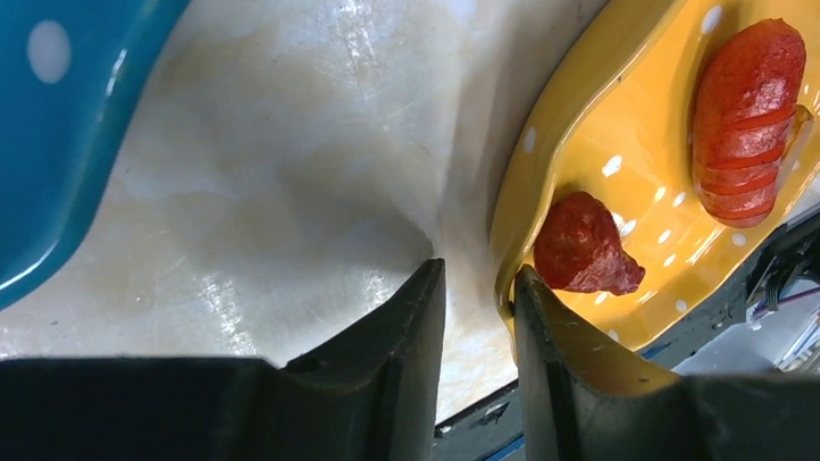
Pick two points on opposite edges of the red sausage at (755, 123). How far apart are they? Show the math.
Real size ≈ 2.9 cm
Opposite edges: (695, 111), (790, 130)
Size in the image = √((790 − 695)² + (130 − 111)²) = 97 px
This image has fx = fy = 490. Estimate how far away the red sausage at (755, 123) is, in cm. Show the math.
Distance from the camera = focal length × real size ÷ size in the image = 490 × 2.9 ÷ 97 = 14.6 cm
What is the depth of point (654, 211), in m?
0.192
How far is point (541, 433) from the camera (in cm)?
8.6
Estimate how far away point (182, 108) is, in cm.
8.6
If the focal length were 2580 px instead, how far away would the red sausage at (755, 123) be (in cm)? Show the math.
Distance from the camera = focal length × real size ÷ size in the image = 2580 × 2.9 ÷ 97 = 77.1 cm
